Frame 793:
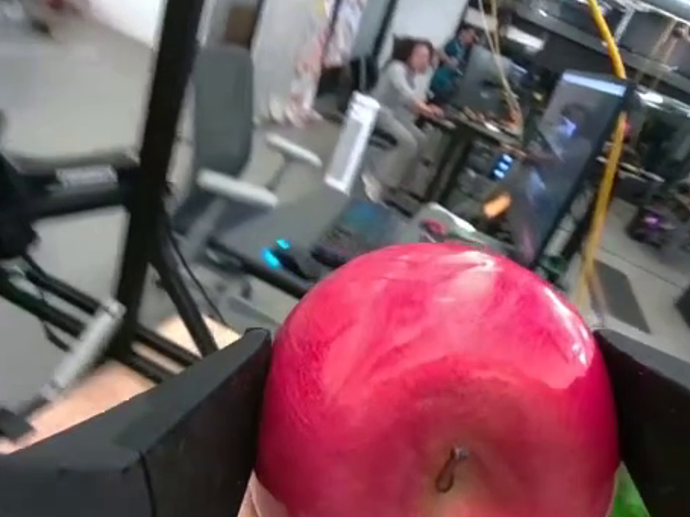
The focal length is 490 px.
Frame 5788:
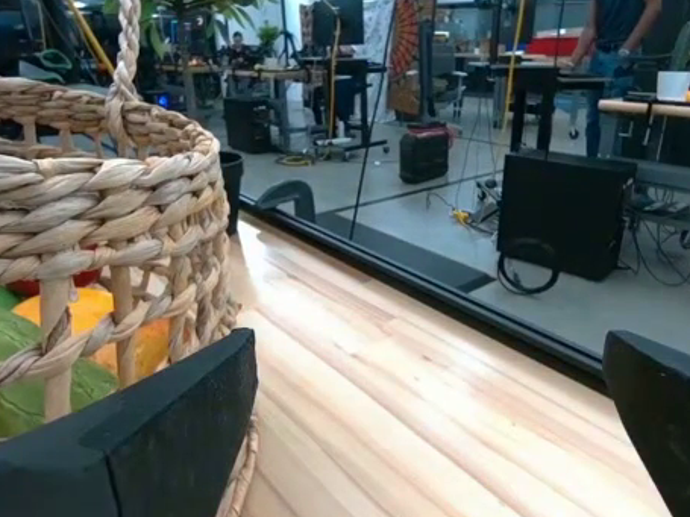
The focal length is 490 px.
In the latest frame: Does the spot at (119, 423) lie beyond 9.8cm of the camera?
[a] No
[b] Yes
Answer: [a] No
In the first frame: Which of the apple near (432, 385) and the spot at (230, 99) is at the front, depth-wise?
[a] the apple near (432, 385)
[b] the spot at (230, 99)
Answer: [a] the apple near (432, 385)
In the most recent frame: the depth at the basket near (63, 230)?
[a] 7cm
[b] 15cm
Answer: [b] 15cm
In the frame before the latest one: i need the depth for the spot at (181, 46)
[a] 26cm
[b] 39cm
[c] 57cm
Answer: [c] 57cm
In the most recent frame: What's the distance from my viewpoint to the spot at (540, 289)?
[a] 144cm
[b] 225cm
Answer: [b] 225cm
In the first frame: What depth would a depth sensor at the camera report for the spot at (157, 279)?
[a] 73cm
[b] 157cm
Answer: [a] 73cm
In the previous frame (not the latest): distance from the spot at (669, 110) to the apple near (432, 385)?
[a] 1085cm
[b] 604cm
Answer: [b] 604cm
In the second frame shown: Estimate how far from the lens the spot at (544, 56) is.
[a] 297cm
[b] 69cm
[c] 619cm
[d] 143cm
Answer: [a] 297cm
